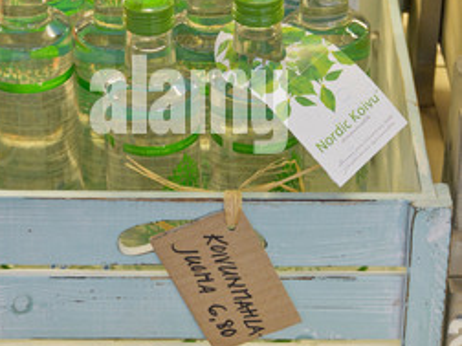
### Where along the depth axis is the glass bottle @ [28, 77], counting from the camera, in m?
~1.188 metres

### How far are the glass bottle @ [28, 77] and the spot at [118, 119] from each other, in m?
~0.068 metres

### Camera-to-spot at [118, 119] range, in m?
~1.158 metres

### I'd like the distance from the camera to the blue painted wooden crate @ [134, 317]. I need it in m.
~1.168 metres

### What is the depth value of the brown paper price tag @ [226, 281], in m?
~1.146 metres

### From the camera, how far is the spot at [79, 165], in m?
~1.237 metres

